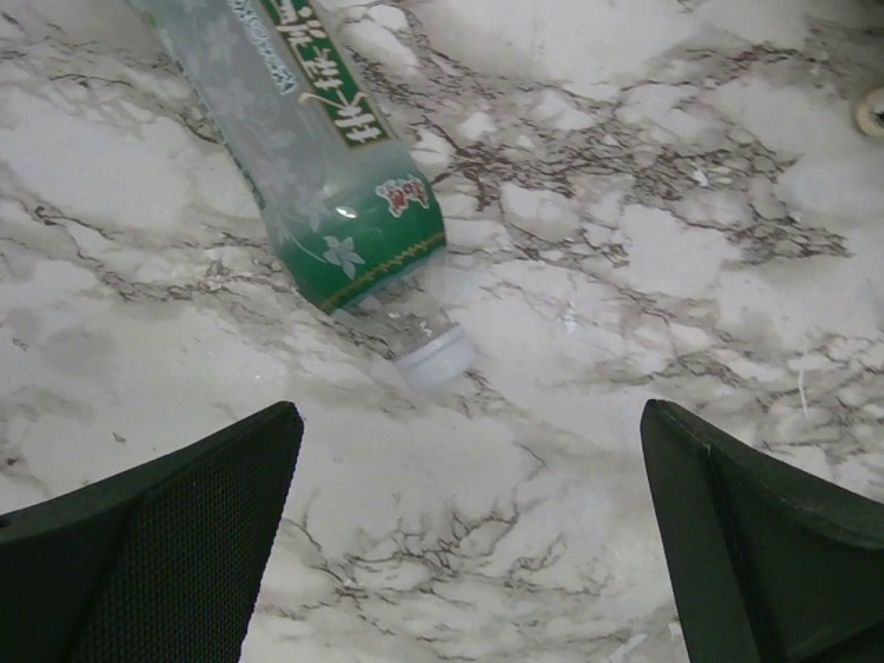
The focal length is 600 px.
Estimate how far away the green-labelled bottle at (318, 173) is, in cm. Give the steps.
True size ≈ 5.5 cm
Opposite edges: (260, 207), (393, 131)
Size in the image = √((393 − 260)² + (207 − 131)²) = 153 px
Depth = focal length × true size / size in the image = 600 × 5.5 / 153 = 21.6 cm
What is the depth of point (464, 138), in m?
0.274
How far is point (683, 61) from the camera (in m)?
0.291
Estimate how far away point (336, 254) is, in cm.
20.4
